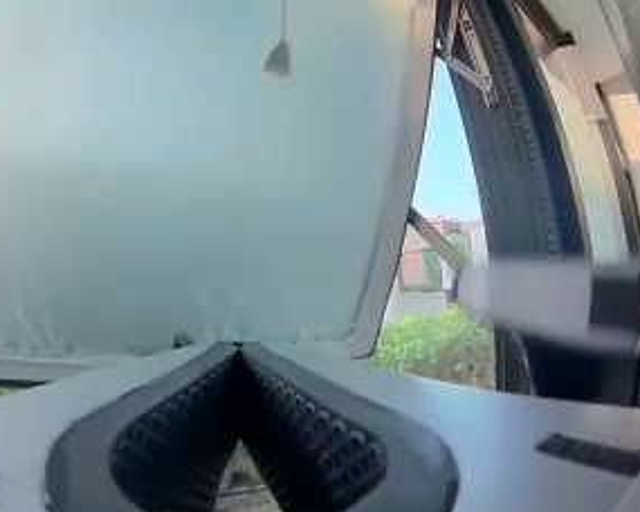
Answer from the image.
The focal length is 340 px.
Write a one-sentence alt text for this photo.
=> A gripper's dark fingers point toward a large frosted pane that is tilted open, with green shrubs and blue sky showing through the gap.
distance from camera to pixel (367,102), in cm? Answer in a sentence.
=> Pixel (367,102) sits about 56.7 cm away.
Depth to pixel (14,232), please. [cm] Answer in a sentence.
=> I'd estimate 29.3 cm.
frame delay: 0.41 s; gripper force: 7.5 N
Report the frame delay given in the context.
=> The frame delay is 0.41 s.
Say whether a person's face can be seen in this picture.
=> No
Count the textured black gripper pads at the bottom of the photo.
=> Two
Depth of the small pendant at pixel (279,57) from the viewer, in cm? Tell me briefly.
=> Somewhere near 43.8 cm.
